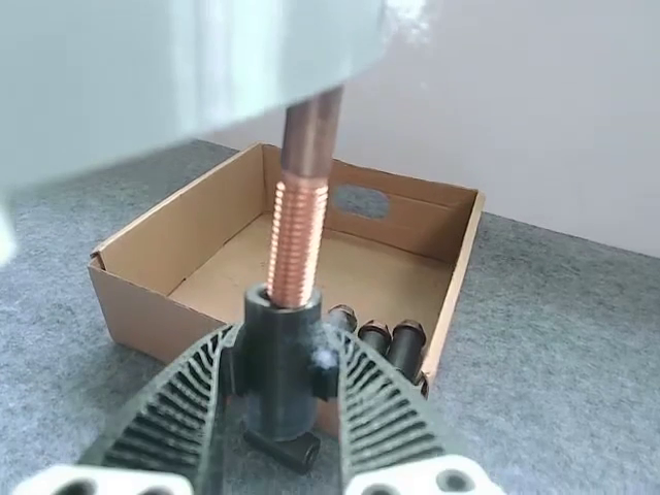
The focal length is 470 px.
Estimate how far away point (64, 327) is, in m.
0.306
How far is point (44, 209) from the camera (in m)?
0.429
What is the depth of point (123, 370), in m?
0.276
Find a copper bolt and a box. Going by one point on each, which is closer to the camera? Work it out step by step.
Copper bolt: pixel (310, 131), depth ≈ 8.2 cm
Box: pixel (170, 275), depth ≈ 32.5 cm
Depths: 8.2 < 32.5
Answer: copper bolt
